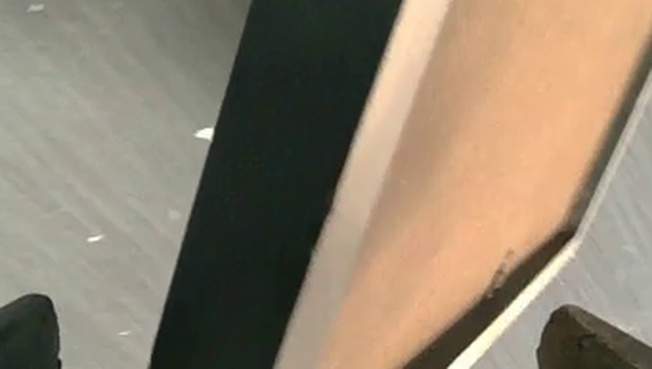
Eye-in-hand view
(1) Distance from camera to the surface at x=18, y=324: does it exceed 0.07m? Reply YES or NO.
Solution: YES
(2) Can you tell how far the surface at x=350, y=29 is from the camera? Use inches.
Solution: about 4in
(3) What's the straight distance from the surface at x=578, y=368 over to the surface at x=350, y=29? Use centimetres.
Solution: about 7cm
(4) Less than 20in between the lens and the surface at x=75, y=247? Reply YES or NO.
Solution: YES
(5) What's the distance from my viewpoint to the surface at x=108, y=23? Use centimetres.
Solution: about 30cm
